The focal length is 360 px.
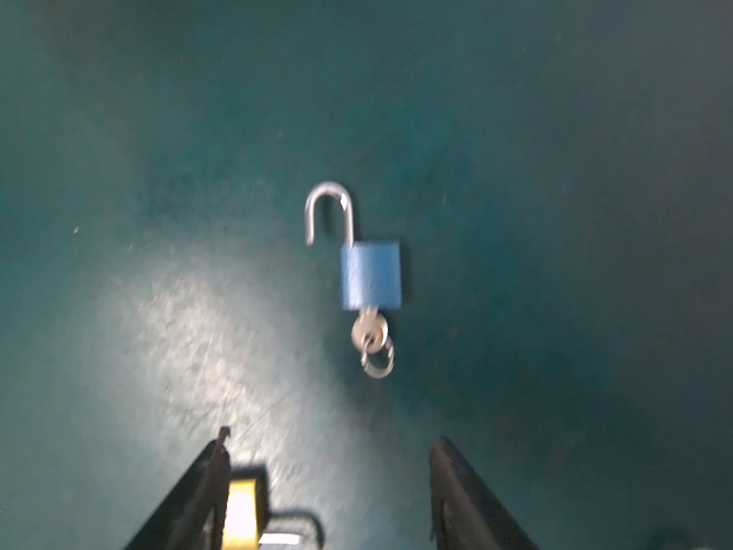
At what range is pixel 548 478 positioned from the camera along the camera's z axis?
0.514 feet

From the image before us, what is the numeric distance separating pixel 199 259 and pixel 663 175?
0.198 metres

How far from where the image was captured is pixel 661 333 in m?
0.158

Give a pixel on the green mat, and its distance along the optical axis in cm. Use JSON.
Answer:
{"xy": [573, 170], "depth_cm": 15.8}

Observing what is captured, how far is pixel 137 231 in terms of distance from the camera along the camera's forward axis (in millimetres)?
153

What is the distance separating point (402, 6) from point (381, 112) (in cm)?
4.6

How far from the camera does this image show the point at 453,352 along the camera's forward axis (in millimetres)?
156

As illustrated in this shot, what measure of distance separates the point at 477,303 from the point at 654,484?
9.4cm

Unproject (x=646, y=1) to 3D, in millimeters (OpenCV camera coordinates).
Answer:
(118, -109, 159)

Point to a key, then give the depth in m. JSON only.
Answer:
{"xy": [369, 329], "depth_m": 0.149}

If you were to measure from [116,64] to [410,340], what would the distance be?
0.181 meters

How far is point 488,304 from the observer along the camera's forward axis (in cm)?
15.7

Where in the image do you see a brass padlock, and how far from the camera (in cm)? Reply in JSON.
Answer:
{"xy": [242, 517], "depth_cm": 14.4}

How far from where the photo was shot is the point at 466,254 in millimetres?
157

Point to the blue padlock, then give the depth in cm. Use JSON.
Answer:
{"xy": [369, 273], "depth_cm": 14.4}

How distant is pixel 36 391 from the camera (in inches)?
5.97

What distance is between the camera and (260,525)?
0.487ft

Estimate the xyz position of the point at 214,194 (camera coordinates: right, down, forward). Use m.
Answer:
(-0.069, -0.034, 0.154)
